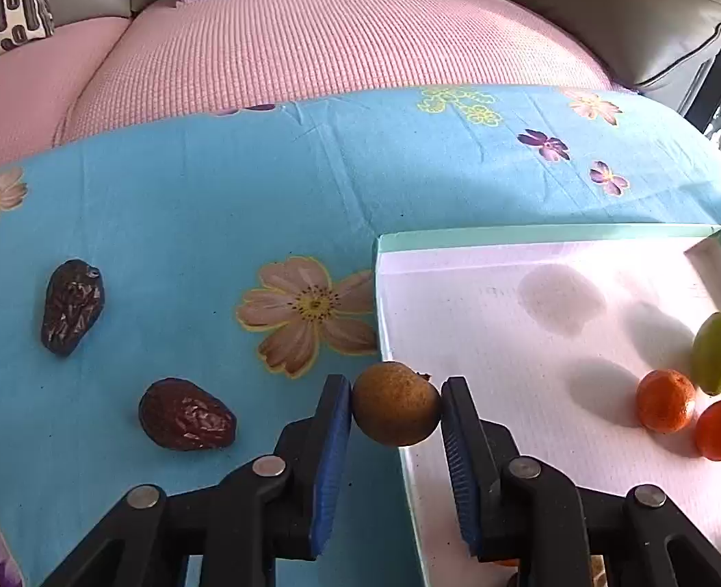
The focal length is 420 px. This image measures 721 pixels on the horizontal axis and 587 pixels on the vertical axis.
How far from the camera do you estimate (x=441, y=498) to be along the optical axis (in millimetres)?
170

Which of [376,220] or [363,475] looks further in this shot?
[376,220]

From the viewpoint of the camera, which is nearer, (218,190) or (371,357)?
(371,357)

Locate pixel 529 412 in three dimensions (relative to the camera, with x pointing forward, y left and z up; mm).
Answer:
(193, -84, -61)

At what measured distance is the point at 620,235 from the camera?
236mm

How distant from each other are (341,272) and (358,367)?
0.197 feet

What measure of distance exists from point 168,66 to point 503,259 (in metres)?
0.411

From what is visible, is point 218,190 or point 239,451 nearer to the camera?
point 239,451

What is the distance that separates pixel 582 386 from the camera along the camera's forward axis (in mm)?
201

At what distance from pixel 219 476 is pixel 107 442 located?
0.063m

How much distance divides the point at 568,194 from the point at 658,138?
0.691 ft

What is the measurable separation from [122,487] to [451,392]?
163 mm

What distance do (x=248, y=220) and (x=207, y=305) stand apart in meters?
0.065

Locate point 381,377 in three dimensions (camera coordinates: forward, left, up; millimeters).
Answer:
(114, -6, -23)

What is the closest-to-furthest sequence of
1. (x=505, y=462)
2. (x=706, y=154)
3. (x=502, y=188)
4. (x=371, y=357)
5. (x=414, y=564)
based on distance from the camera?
1. (x=505, y=462)
2. (x=414, y=564)
3. (x=371, y=357)
4. (x=502, y=188)
5. (x=706, y=154)

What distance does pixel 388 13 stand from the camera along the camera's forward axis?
462 millimetres

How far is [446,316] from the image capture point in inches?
8.75

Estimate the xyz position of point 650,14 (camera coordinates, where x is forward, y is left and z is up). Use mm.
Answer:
(418, -434, 424)

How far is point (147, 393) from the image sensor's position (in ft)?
0.545

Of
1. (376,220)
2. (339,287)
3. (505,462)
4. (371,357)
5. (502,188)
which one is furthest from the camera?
(502,188)

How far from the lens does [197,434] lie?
16.4cm

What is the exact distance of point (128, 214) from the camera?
0.256 metres

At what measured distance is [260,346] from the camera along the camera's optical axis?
21.3cm
